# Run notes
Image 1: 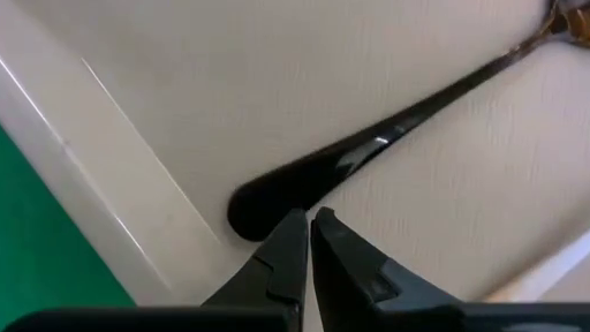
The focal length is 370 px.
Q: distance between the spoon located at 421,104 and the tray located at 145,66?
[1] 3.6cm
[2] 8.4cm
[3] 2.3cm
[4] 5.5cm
2
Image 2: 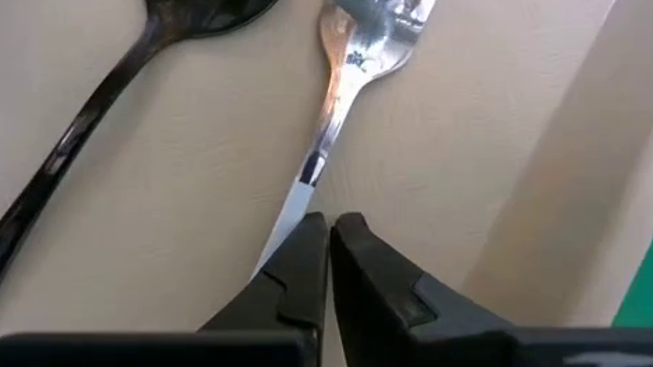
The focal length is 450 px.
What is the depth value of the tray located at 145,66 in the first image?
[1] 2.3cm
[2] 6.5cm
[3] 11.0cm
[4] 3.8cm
3
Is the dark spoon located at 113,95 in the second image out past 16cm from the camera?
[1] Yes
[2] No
2
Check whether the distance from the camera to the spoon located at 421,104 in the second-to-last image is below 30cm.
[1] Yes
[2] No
1
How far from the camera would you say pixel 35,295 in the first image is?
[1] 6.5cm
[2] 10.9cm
2
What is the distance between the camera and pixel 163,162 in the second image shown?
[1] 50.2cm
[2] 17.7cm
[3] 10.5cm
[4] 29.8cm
3
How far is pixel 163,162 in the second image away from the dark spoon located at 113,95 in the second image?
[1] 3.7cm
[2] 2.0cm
2
